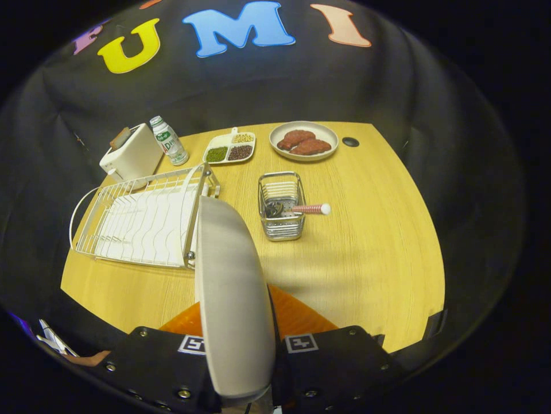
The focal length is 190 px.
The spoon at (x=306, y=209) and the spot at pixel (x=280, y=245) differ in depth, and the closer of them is the spoon at (x=306, y=209).
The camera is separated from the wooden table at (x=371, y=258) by 313 millimetres.
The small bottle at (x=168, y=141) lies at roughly 454 millimetres from the camera.
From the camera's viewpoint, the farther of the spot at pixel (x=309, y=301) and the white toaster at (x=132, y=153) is the white toaster at (x=132, y=153).
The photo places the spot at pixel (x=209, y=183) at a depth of 452 millimetres.
